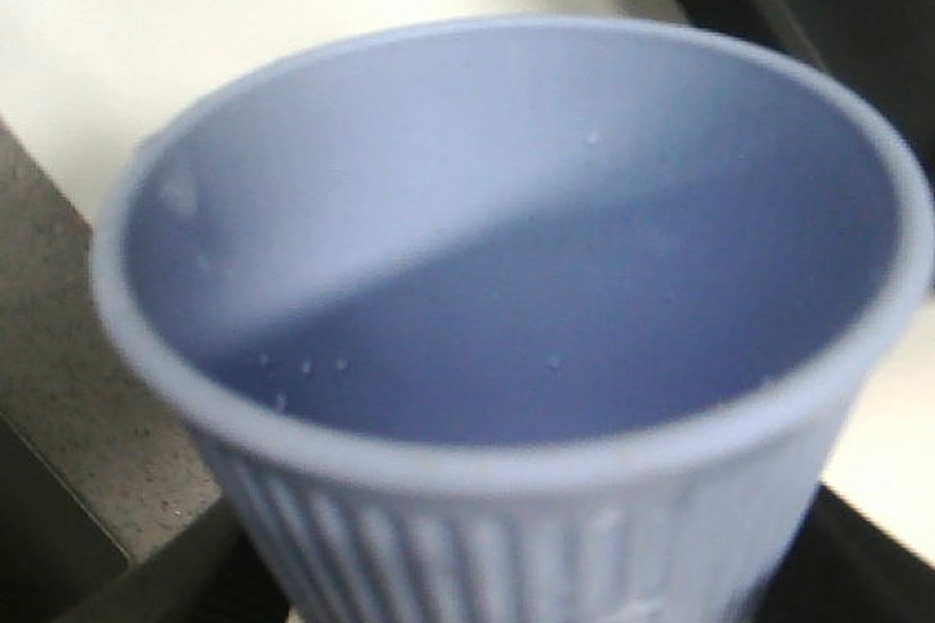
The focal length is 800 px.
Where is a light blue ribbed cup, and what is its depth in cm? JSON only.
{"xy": [512, 310], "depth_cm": 13.8}
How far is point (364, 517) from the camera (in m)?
0.060
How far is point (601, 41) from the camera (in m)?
0.117
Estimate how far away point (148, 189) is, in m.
0.081
